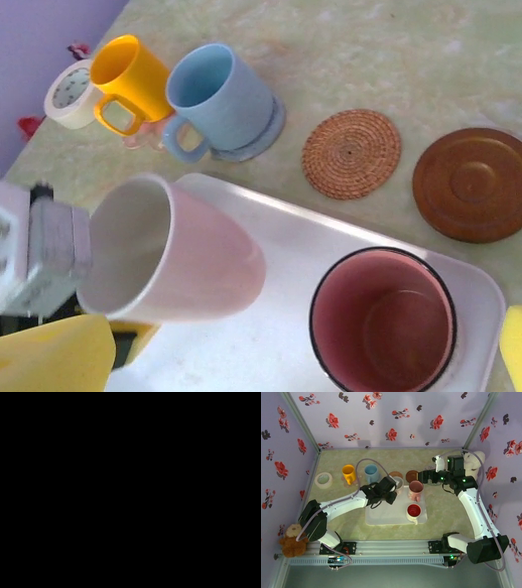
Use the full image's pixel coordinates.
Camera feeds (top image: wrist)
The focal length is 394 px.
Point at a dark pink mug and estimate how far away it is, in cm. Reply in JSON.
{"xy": [382, 325], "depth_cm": 32.8}
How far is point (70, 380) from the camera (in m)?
0.079
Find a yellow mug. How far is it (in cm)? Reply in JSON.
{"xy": [125, 73], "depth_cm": 47.8}
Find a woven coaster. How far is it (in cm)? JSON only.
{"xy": [351, 154], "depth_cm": 41.8}
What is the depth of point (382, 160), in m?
0.402
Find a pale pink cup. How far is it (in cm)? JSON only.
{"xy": [175, 255], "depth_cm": 19.8}
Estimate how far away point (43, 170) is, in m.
0.633
